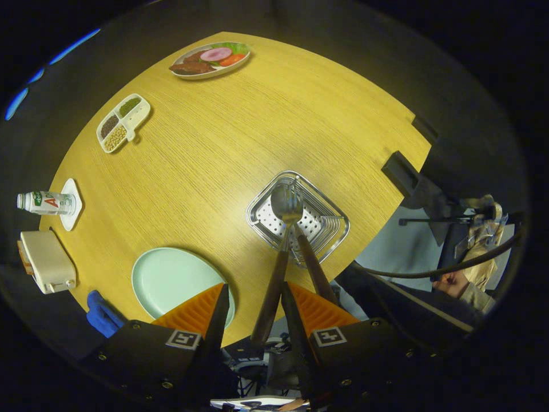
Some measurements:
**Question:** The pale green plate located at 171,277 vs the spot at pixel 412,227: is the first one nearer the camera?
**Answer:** Yes.

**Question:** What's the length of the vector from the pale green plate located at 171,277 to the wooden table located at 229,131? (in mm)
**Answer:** 310mm.

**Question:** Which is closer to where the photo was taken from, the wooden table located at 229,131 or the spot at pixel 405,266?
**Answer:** The wooden table located at 229,131.

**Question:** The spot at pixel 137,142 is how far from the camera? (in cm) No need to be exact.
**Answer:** 29cm.

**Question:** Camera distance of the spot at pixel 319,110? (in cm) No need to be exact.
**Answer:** 30cm.

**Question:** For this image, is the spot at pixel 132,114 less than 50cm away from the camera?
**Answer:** Yes.

